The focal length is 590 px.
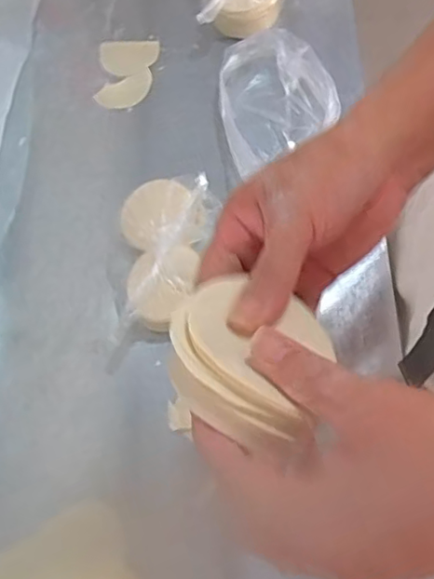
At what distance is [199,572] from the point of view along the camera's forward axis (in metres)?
0.615

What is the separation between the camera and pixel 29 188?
2.528 feet

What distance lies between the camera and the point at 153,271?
0.663 m

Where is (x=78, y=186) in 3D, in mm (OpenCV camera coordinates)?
(-176, -139, 772)

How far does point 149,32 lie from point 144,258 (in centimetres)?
38.4

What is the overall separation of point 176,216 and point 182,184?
0.175ft

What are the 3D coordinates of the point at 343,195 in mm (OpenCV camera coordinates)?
(70, -53, 312)

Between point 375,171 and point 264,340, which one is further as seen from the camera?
point 375,171

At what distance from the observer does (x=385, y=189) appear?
0.324 m

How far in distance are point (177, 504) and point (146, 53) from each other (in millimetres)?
593

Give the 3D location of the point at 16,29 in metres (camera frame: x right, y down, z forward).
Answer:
(-0.287, -0.381, 0.839)

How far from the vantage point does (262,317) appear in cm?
30.6

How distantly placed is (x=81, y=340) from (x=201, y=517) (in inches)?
9.24

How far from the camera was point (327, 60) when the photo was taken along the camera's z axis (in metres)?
0.825

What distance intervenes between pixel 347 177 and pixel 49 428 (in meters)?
0.491

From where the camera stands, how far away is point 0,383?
0.700 meters

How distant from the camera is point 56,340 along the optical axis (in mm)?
711

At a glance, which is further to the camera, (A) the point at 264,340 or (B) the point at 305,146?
(B) the point at 305,146

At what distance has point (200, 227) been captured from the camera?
671 millimetres

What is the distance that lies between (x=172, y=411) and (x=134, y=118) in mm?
396
